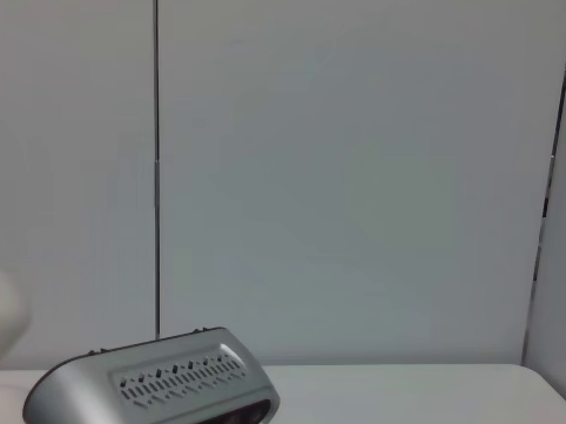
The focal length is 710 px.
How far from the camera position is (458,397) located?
682 millimetres

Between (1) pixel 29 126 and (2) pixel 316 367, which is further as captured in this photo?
(2) pixel 316 367

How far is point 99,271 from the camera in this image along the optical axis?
2.277ft

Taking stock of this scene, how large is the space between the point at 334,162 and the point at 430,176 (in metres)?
0.099

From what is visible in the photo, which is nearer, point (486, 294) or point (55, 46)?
point (55, 46)

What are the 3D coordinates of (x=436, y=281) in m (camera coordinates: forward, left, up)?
(0.735, -0.160, -0.072)

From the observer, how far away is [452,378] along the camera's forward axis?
2.362ft

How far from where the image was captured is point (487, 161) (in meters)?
0.708

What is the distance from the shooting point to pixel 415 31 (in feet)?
2.185

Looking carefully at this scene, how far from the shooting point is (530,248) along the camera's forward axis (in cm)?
73.8

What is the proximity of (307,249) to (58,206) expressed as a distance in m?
0.239

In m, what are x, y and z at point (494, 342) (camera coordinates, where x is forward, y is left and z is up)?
(0.761, -0.230, -0.141)

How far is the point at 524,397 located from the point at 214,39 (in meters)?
0.451

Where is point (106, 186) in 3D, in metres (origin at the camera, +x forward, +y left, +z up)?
(0.672, 0.164, 0.024)

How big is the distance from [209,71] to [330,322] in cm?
28.1

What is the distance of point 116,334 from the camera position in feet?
2.338

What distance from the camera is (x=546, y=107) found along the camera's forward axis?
2.301 ft

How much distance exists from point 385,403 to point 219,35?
0.372 meters

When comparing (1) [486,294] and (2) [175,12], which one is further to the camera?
(1) [486,294]

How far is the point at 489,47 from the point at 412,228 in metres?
0.189

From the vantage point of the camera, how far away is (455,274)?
28.96 inches
